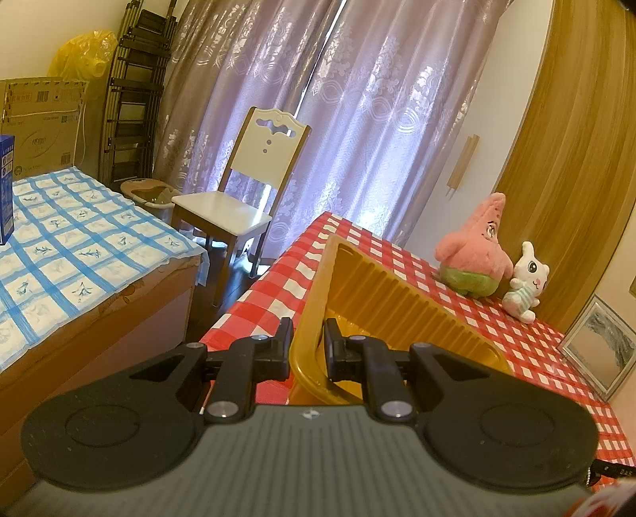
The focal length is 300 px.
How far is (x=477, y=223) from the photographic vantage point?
0.589 meters

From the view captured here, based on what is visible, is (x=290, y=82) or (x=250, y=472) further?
(x=290, y=82)

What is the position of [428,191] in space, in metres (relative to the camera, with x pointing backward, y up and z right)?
(-1.425, 0.308, 0.608)

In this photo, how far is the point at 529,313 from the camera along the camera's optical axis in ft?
1.856

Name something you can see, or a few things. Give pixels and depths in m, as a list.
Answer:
- bed (80, 255): 0.590 m
- yellow ribbed tray (382, 294): 0.287 m
- white chair (254, 190): 1.595 m

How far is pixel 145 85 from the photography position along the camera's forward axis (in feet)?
4.861

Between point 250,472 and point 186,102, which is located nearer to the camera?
point 250,472

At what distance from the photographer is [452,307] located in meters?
0.520

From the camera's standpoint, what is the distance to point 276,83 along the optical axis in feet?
4.675

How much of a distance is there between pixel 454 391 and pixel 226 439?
2.16 inches

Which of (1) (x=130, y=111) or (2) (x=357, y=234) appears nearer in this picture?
(2) (x=357, y=234)

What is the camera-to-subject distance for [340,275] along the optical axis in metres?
0.288

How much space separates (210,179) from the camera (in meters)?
1.678

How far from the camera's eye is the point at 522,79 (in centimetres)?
57.4

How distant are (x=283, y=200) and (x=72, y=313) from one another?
4.185 ft

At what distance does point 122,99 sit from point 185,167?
0.634 metres

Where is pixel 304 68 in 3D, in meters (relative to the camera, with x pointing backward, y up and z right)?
(-1.356, 0.970, -0.034)

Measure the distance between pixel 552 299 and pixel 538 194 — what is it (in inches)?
12.51
